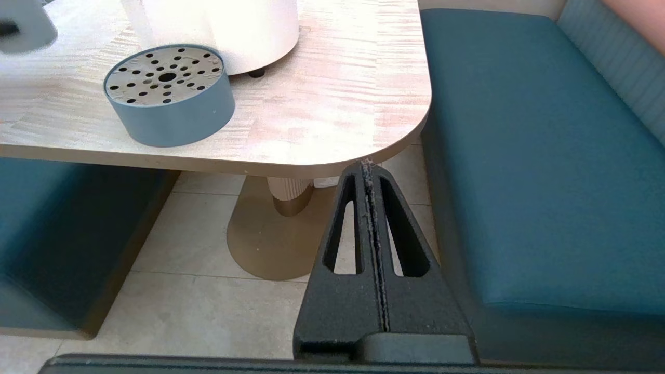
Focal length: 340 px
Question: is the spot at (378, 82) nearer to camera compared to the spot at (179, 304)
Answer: Yes

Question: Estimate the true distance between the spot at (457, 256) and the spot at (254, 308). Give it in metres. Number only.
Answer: 0.564

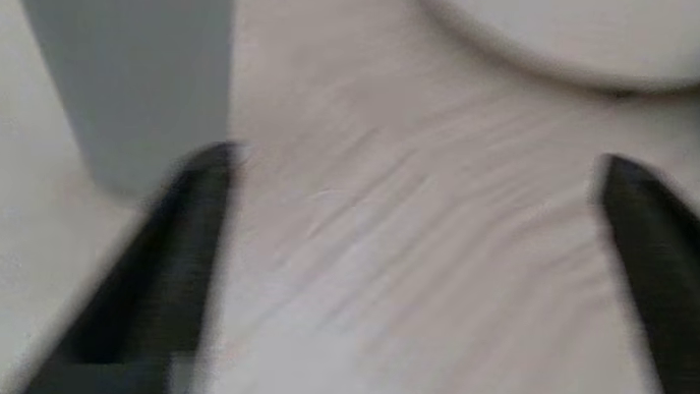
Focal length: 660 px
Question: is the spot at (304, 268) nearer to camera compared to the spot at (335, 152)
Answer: Yes

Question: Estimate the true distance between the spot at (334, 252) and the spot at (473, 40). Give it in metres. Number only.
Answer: 0.170

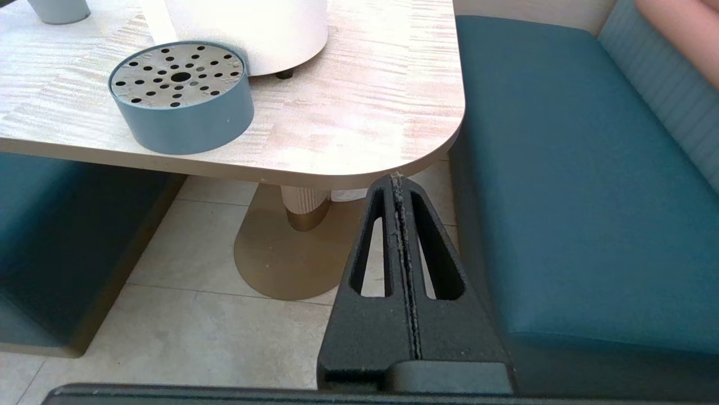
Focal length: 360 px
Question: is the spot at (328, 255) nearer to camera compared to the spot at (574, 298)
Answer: No

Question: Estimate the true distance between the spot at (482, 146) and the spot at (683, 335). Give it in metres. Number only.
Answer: 0.477

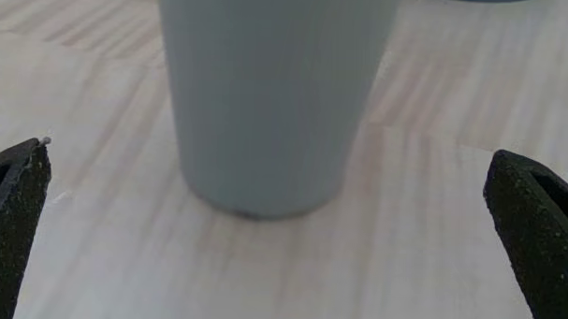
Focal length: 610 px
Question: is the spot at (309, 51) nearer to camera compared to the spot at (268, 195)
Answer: Yes

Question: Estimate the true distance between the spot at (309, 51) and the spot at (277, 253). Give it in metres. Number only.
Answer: 0.065

